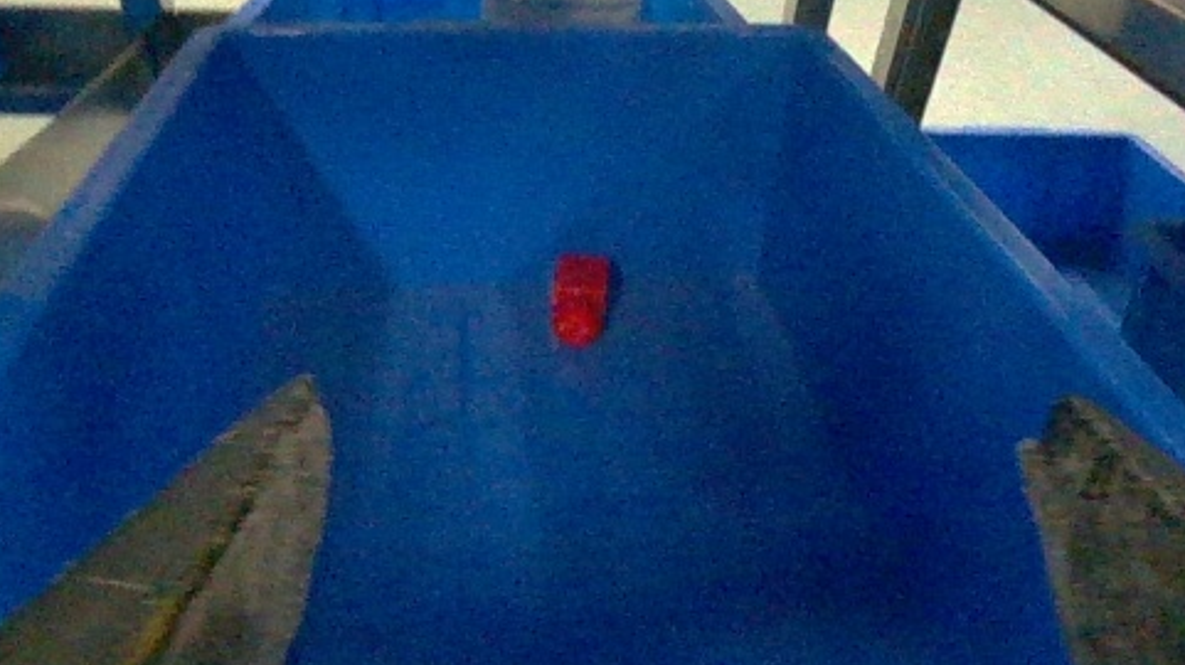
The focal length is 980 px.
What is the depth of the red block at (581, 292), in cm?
61.4
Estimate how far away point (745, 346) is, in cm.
58.9
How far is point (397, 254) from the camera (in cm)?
61.7
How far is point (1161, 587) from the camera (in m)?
0.079
